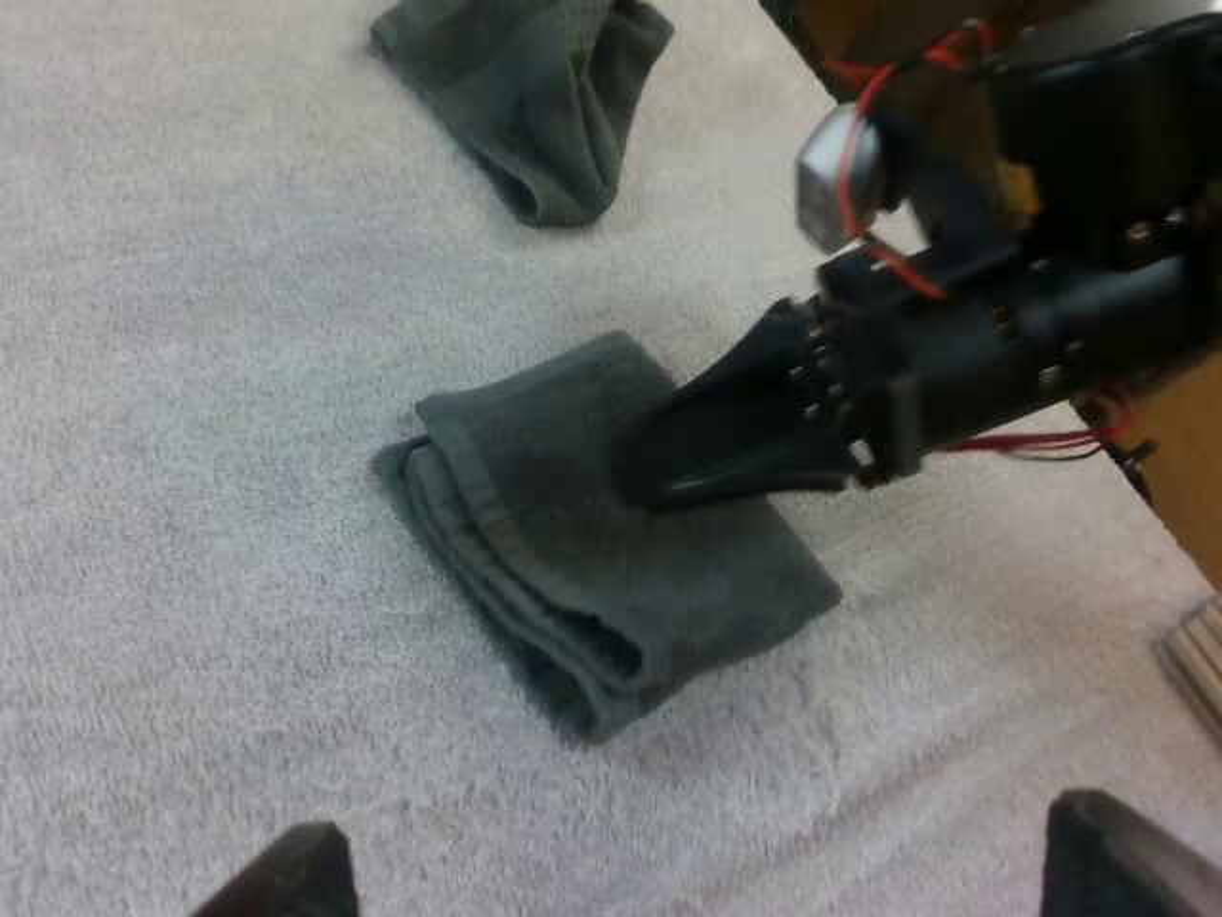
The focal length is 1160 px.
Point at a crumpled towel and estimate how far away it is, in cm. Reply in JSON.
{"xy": [537, 86], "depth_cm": 50.9}
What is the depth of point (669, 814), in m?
0.373
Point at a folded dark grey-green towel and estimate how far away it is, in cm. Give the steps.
Pixel: (573, 553)
Edges: (494, 384), (709, 669)
Span in pixels = √((709 − 494)² + (669 − 384)²) = 357 px
Actual span ≈ 13.0 cm
Depth = focal length × actual span / span in pixels = 1160 × 13.0 / 357 = 42.2 cm
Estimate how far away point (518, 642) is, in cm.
38.3
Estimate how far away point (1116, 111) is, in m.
0.271
